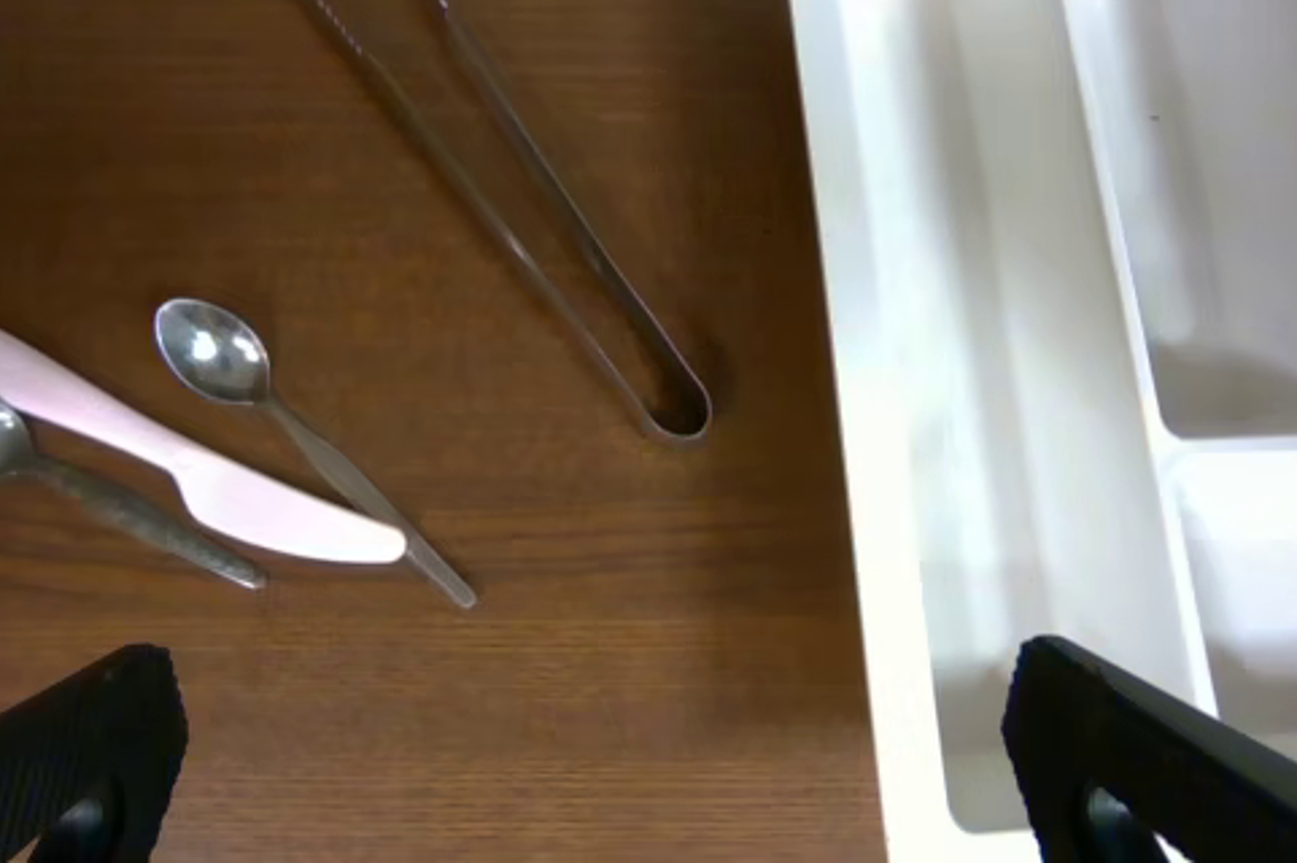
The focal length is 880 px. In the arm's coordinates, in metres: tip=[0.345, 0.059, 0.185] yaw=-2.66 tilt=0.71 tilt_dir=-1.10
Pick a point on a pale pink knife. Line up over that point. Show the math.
Pale pink knife: at (241, 502)
Where the gripper would land: (590, 633)
Gap right in the picture ≈ -0.114 m
Gap up in the picture ≈ 0.041 m
Picture right, in the arm's axes = (cos(yaw), sin(yaw)) = (cos(-2.66), sin(-2.66)) = (-0.886, -0.463)
Picture up, in the arm's axes = (-sin(yaw), cos(yaw)) = (0.463, -0.886)
Move = gap right × picture right + gap up × picture up = -0.114 × (-0.886, -0.463) + 0.041 × (0.463, -0.886) = (0.120, 0.016) m
Target = tip + move = (0.345, 0.059) + (0.120, 0.016) = (0.465, 0.075) m
Distance to move = √(0.120² + 0.016²) = 0.121 m
Lined up to begin with (within 0.02 m)? 0.121 ≥ 0.02, so no
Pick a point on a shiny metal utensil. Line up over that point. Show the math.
Shiny metal utensil: at (680, 422)
Where the gripper would land: (590, 633)
Gap right in the picture ≈ 0.031 m
Gap up in the picture ≈ 0.070 m
Picture right, in the arm's axes = (cos(yaw), sin(yaw)) = (cos(-2.66), sin(-2.66)) = (-0.886, -0.463)
Picture up, in the arm's axes = (-sin(yaw), cos(yaw)) = (0.463, -0.886)
Move = gap right × picture right + gap up × picture up = 0.031 × (-0.886, -0.463) + 0.070 × (0.463, -0.886) = (0.005, -0.076) m
Target = tip + move = (0.345, 0.059) + (0.005, -0.076) = (0.350, -0.017) m
Distance to move = √(0.005² + (-0.076)²) = 0.076 m
Lined up to begin with (within 0.02 m)? 0.076 ≥ 0.02, so no
